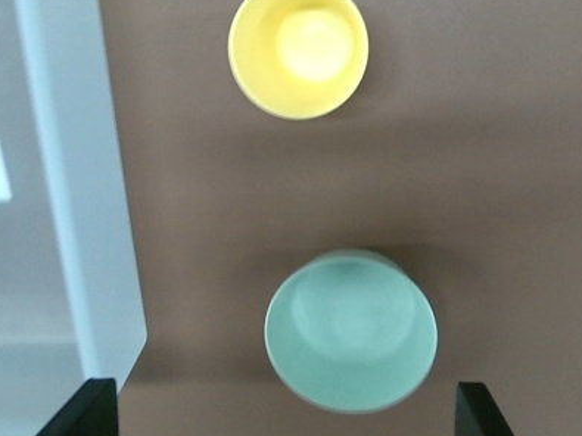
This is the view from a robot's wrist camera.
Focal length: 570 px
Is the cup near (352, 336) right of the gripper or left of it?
I'd say right.
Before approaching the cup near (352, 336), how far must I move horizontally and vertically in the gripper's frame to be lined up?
Shift 3.1 cm to the right and 8.9 cm down.
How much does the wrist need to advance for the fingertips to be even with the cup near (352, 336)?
Approx. 27.6 cm.
